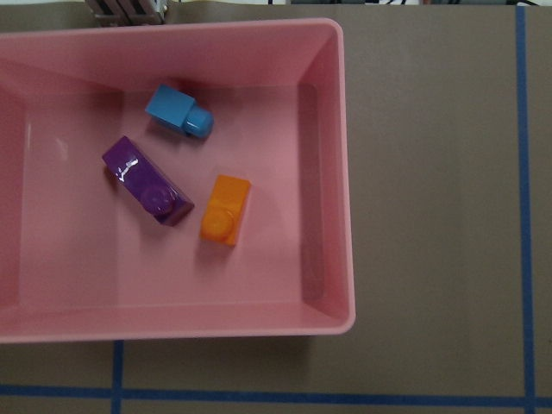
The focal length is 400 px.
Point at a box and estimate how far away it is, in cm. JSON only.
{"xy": [92, 269], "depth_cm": 39.4}
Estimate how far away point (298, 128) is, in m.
0.405
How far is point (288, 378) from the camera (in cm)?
38.1
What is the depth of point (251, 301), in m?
0.390
